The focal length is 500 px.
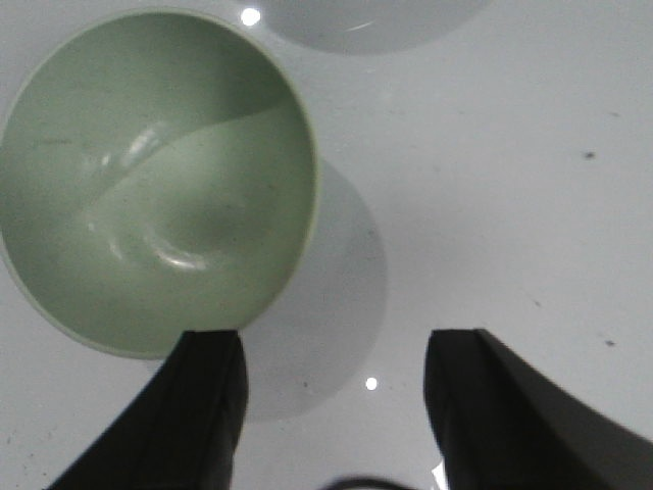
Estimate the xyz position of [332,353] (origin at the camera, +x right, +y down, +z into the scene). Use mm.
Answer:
(4, 57, 238)

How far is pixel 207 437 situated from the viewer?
0.078 meters

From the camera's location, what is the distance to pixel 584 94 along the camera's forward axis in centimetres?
23.4

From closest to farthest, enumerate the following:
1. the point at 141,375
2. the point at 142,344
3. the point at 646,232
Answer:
the point at 142,344 → the point at 646,232 → the point at 141,375

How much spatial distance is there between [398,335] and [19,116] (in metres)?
0.192

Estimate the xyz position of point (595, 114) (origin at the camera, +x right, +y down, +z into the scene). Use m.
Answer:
(0.125, -0.054, 0.233)

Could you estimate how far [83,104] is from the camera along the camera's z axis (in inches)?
9.15

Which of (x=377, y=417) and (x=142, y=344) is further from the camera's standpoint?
(x=377, y=417)

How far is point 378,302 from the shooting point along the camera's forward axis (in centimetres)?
23.7

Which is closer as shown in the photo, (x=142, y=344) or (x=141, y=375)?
(x=142, y=344)

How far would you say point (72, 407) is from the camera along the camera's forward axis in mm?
252

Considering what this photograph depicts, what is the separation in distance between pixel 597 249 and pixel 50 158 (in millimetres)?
251

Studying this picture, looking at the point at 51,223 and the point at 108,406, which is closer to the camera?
the point at 51,223

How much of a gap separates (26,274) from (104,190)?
0.065 meters

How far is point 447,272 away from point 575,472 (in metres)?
0.171

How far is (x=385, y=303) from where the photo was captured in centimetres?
23.7

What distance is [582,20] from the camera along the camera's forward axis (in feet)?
0.781

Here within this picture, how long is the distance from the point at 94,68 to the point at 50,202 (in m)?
0.063

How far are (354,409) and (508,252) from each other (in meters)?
0.102

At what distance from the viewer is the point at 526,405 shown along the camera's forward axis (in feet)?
0.258

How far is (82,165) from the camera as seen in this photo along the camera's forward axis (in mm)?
246

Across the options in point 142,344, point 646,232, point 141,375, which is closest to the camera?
point 142,344

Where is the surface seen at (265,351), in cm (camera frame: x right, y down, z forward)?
(-2.8, 5.7, 24.2)
